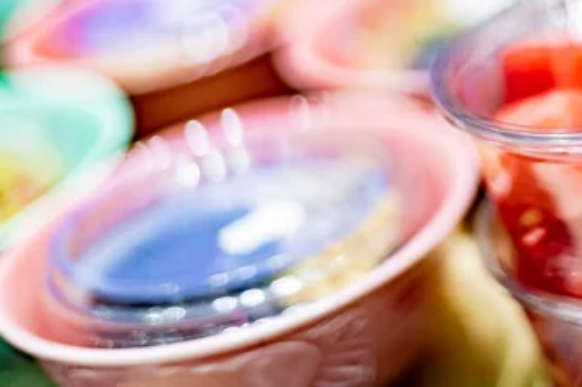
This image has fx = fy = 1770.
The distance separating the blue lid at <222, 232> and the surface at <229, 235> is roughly 0.5cm.
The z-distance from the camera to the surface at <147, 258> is 54.6cm.
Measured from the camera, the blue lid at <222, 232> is 55.3cm away.
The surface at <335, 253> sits 52.1cm from the camera.
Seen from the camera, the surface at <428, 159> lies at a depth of 57.3cm.
